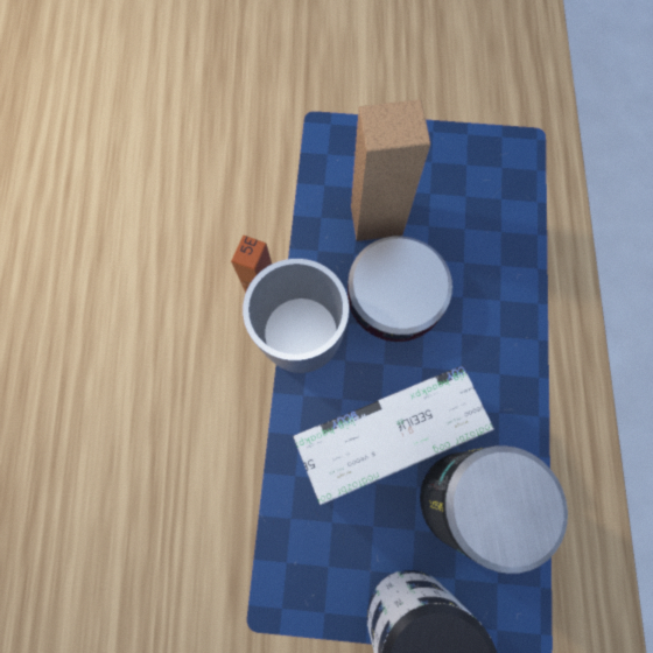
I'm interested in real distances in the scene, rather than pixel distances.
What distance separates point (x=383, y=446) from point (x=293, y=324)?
14.1 cm.
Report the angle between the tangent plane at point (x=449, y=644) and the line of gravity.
90 degrees.
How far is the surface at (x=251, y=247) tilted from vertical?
90 degrees.
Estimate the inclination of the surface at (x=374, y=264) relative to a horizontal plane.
0 degrees.
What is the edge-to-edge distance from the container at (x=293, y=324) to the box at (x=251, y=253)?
0.6 cm.
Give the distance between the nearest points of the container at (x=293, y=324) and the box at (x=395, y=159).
6.0 cm.
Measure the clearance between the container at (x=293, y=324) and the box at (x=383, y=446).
4.5 cm.
